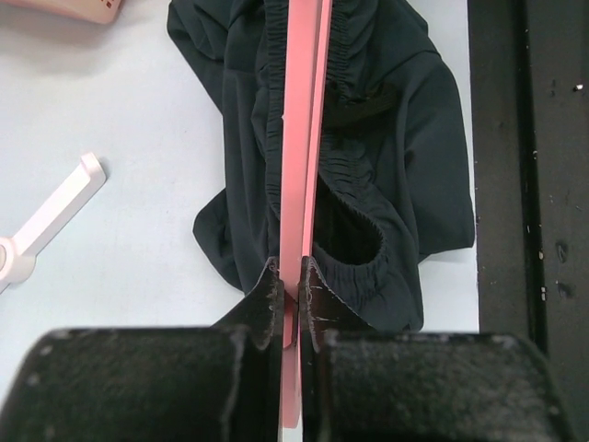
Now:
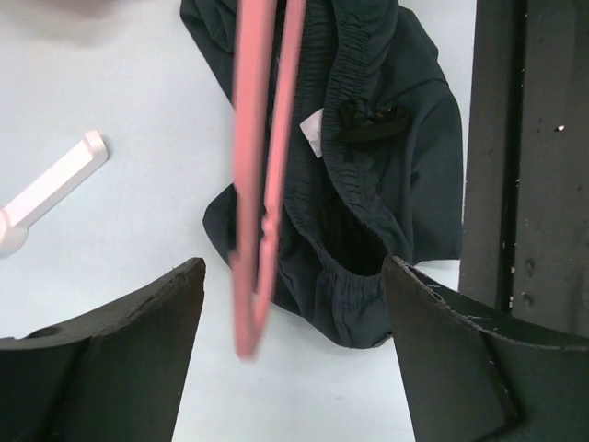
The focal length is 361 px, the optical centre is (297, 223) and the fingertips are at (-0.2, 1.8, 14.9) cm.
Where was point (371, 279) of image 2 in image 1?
[363, 268]
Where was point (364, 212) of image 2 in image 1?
[357, 201]
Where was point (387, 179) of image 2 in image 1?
[382, 165]
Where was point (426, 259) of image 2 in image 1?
[436, 251]
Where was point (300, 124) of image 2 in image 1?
[282, 117]
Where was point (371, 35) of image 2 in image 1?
[350, 15]
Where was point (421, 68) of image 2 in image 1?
[409, 42]
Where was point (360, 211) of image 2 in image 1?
[350, 199]
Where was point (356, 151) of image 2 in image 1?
[345, 138]
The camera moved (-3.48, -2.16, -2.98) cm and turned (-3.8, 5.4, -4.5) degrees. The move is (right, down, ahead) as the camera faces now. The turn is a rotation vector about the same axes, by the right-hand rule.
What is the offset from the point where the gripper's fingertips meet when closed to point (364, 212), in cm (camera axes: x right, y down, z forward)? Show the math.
Match in image 1: (357, 201)
Lens distortion: small
Without the rotation = (357, 201) rotated by (3.8, -5.4, 4.5) degrees = (325, 181)
Parallax in x = 325 − 364 = -39 px
Pixels from centre = 325 − 297 = 28 px
Depth = (focal length × move right − pixels from centre × move ahead) / parallax = (361 × (-3.48) − 28 × (-2.98)) / (-39) = (-1256.28 − (-83.44)) / (-39) = -1172.84 / (-39) = 30.1 cm
Right of the camera = (x − centre x) × depth / focal length = (364 − 297) × 30.1 / 361 = 5.6 cm
Down from the camera = (y − centre y) × depth / focal length = (212 − 223) × 30.1 / 361 = -0.9 cm
Offset = (right, down, depth) − fingertips = (5.6, -0.9, 30.1) − (-0.2, 1.8, 14.9) = (5.8, -2.7, 15.2) cm
Would closing now pinch that exact spot? no
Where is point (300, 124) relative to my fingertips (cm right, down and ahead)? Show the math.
Match in image 1: (282, 117)
Lens distortion: small
Without the rotation = (282, 117) rotated by (3.8, -5.4, 4.5) degrees = (257, 87)
Parallax in x = 257 − 300 = -43 px
Pixels from centre = 257 − 297 = -40 px
Depth = (focal length × move right − pixels from centre × move ahead) / parallax = (361 × (-3.48) − (-40) × (-2.98)) / (-43) = (-1256.28 − 119.2) / (-43) = -1375.48 / (-43) = 32.0 cm
Right of the camera = (x − centre x) × depth / focal length = (300 − 297) × 32.0 / 361 = 0.3 cm
Down from the camera = (y − centre y) × depth / focal length = (124 − 223) × 32.0 / 361 = -8.8 cm
Offset = (right, down, depth) − fingertips = (0.3, -8.8, 32.0) − (-0.2, 1.8, 14.9) = (0.5, -10.6, 17.1) cm
Would closing now pinch that exact spot? no
